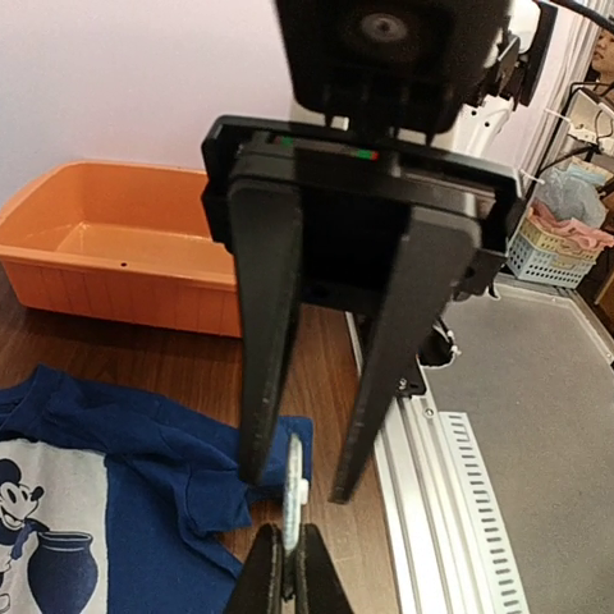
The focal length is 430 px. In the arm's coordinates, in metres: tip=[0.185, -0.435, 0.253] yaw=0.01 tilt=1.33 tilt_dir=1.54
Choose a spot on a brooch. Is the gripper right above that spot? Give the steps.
Brooch: pixel (294, 491)
Going straight down, the gripper lands at: (288, 543)
Offset right in the picture ≈ -0.001 m
Offset up in the picture ≈ 0.007 m
Picture right, in the arm's axes = (cos(yaw), sin(yaw)) = (cos(0.01), sin(0.01)) = (1.000, 0.010)
Picture up, in the arm's axes = (-sin(yaw), cos(yaw)) = (-0.010, 1.000)
Move = offset right × picture right + offset up × picture up = -0.001 × (1.000, 0.010) + 0.007 × (-0.010, 1.000) = (-0.001, 0.007) m
Target = tip + move = (0.185, -0.435) + (-0.001, 0.007) = (0.184, -0.428) m
Length of the move = √((-0.001)² + 0.007²) = 0.007 m
Lined up (within 0.02 m)? 0.007 < 0.02, so yes
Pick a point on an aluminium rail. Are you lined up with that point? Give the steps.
Aluminium rail: pixel (426, 486)
Going straight down, the gripper lands at: (288, 543)
Offset right in the picture ≈ 0.178 m
Offset up in the picture ≈ 0.164 m
Picture right, in the arm's axes = (cos(yaw), sin(yaw)) = (cos(0.01), sin(0.01)) = (1.000, 0.010)
Picture up, in the arm's axes = (-sin(yaw), cos(yaw)) = (-0.010, 1.000)
Move = offset right × picture right + offset up × picture up = 0.178 × (1.000, 0.010) + 0.164 × (-0.010, 1.000) = (0.176, 0.166) m
Target = tip + move = (0.185, -0.435) + (0.176, 0.166) = (0.361, -0.269) m
Length of the move = √(0.176² + 0.166²) = 0.242 m
Lined up (within 0.02 m)? 0.242 ≥ 0.02, so no
